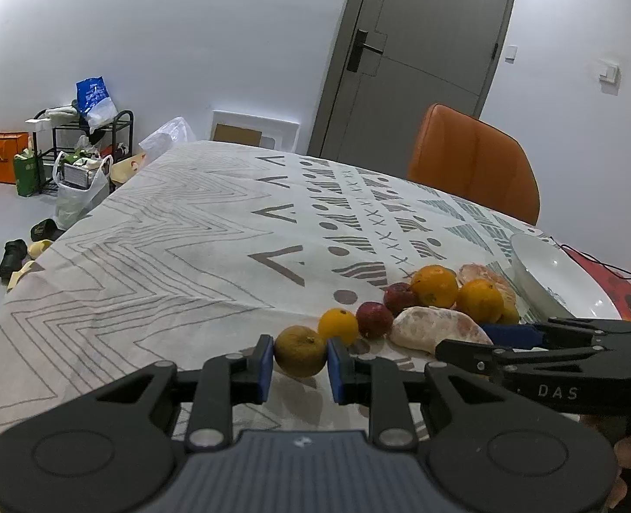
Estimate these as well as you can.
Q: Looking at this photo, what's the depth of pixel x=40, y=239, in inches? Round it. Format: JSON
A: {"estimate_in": 44}
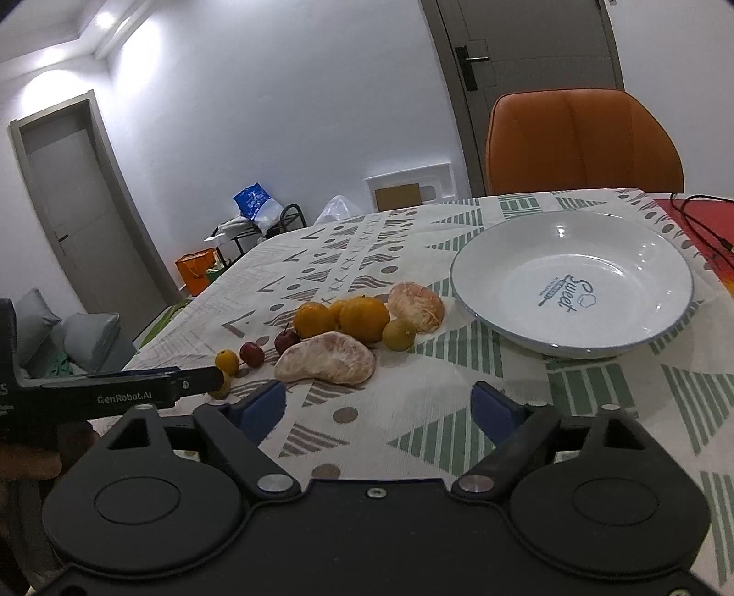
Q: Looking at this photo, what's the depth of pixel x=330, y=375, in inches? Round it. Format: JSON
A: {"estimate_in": 10}
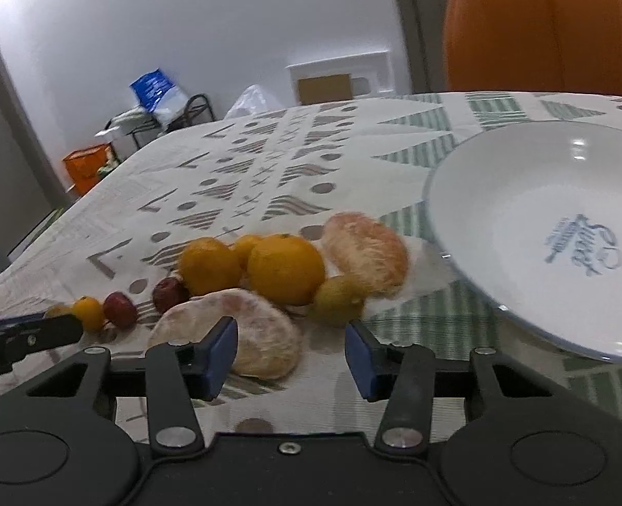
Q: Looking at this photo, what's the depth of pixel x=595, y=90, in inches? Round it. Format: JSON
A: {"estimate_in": 20}
